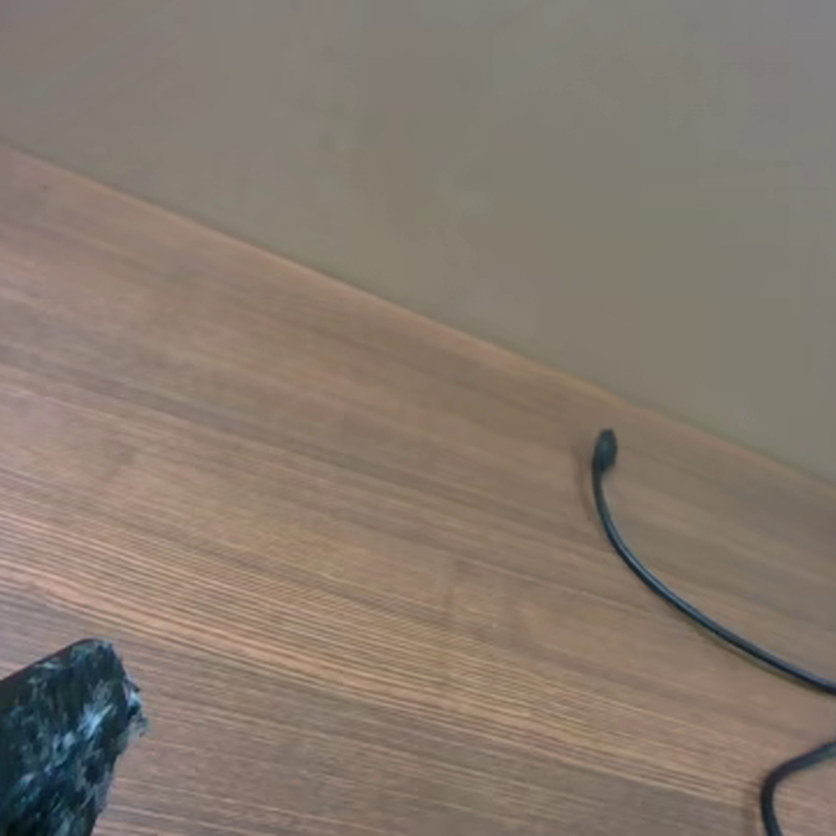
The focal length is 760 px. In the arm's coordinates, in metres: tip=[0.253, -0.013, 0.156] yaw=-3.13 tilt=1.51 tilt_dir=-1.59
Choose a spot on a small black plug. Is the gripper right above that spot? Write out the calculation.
Small black plug: pixel (602, 460)
Where the gripper would land: below the picture
Offset right in the picture ≈ 0.156 m
Offset up in the picture ≈ 0.378 m
Picture right, in the arm's axes = (cos(yaw), sin(yaw)) = (cos(-3.13), sin(-3.13)) = (-1.000, -0.012)
Picture up, in the arm's axes = (-sin(yaw), cos(yaw)) = (0.012, -1.000)
Move = offset right × picture right + offset up × picture up = 0.156 × (-1.000, -0.012) + 0.378 × (0.012, -1.000) = (-0.151, -0.380) m
Target = tip + move = (0.253, -0.013) + (-0.151, -0.380) = (0.102, -0.393) m
Length of the move = √((-0.151)² + (-0.380)²) = 0.409 m
Lined up (within 0.02 m)? 0.409 ≥ 0.02, so no
